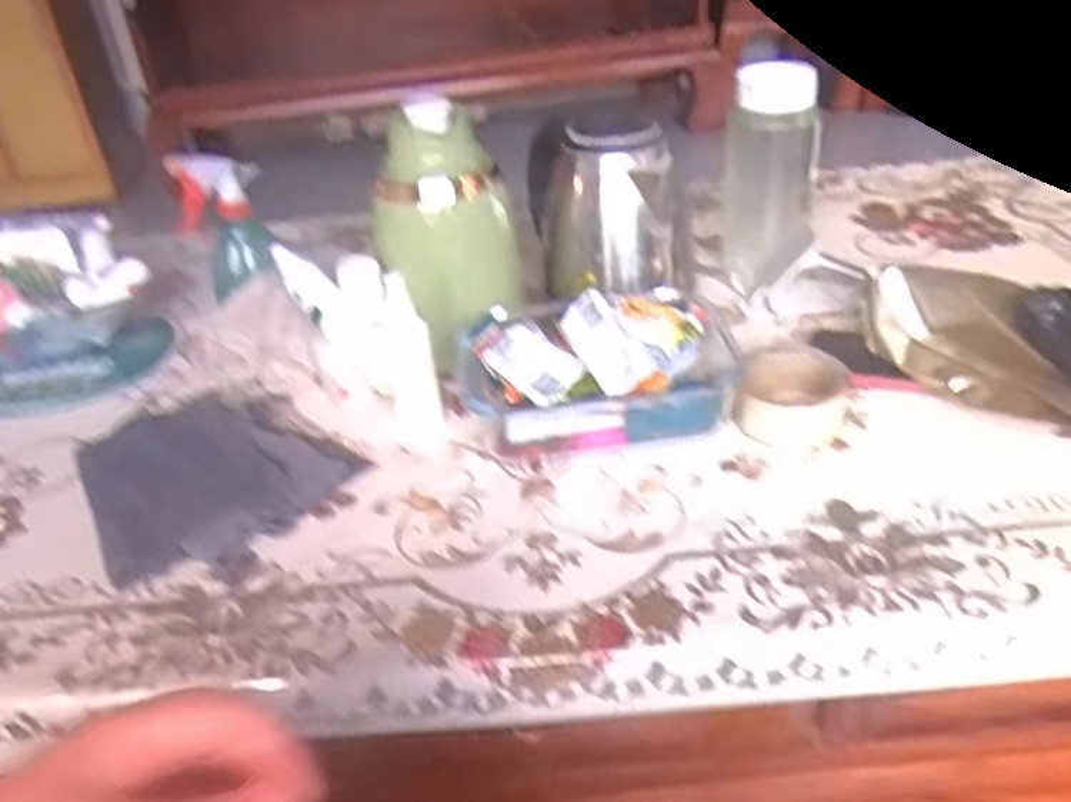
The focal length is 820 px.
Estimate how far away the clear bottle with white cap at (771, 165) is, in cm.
82.1
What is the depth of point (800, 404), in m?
0.63
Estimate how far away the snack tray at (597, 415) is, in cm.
66.5
